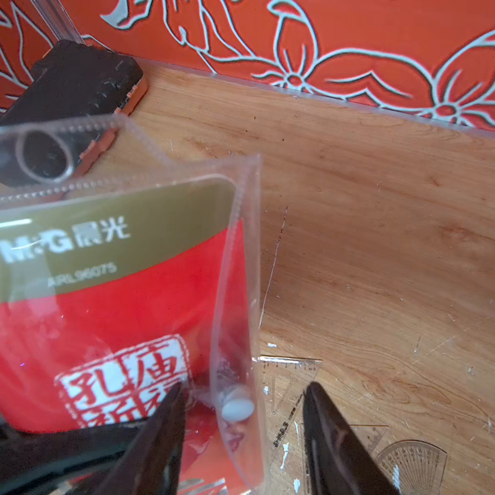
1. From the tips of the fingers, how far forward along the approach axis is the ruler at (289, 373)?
To be level with the ruler at (289, 373), the gripper must still advance 14.9 centimeters.
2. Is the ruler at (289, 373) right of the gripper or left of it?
The ruler at (289, 373) lies to the gripper's right.
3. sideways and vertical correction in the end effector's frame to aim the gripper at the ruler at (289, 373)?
The in-plane displacement from the gripper axis to the ruler at (289, 373) amounts to 4.5 centimeters right and 16.8 centimeters down.
